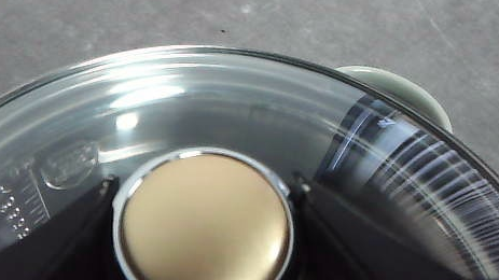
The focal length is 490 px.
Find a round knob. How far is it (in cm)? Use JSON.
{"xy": [204, 222], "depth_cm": 10.7}
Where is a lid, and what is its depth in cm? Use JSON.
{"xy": [280, 123], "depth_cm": 20.3}
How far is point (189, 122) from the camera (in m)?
0.206
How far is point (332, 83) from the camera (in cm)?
20.3
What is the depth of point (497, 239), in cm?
17.0
